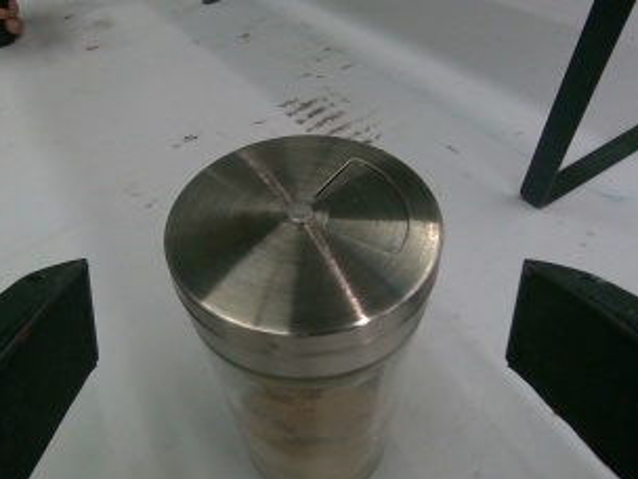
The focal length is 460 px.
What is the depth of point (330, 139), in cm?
9.5
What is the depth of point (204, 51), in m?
0.362
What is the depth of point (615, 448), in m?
0.073
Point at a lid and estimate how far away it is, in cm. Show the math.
Position in the image: (305, 234)
Edge pixels: (166, 257), (437, 257)
Apparent span = 437 - 166 = 271 px
Physical span: about 4.5 cm
Depth = focal length * physical span / apparent span = 460 * 4.5 / 271 = 7.6 cm
